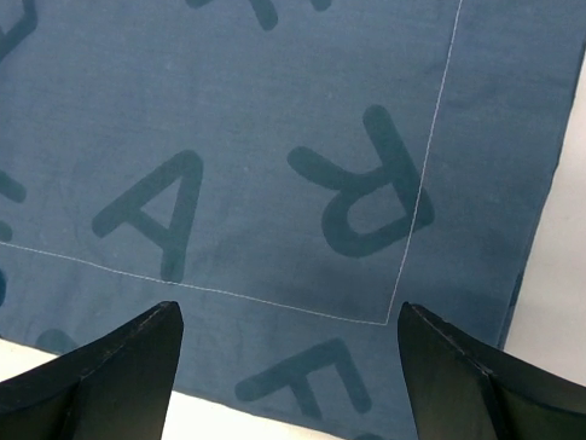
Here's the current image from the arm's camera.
| pixel <343, 358> depth value | 212 millimetres. |
| range to pixel <227, 21> | 206 millimetres. |
| pixel <390, 417> distance from viewpoint | 211 millimetres. |
| real distance pixel <390, 417> to pixel <343, 358> | 35 millimetres. |
| nearer the camera, pixel <164, 378> or pixel <259, 158> | Pixel <164, 378>. |
| pixel <421, 397> distance from viewpoint | 119 millimetres. |
